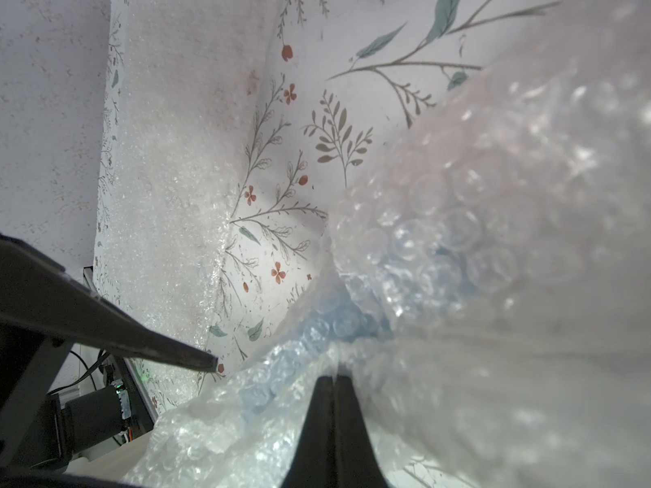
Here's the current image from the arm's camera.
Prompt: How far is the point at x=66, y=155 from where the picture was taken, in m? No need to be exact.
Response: Approximately 0.50 metres.

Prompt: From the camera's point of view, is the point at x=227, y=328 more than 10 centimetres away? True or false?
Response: True.

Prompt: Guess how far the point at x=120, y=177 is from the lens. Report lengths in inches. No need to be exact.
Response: Approximately 16 inches.

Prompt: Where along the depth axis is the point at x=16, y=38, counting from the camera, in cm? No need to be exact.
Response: Approximately 41 centimetres.

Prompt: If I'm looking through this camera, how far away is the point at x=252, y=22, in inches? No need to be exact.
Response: Approximately 8 inches.

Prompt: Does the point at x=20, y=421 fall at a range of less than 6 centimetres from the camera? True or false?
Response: False.

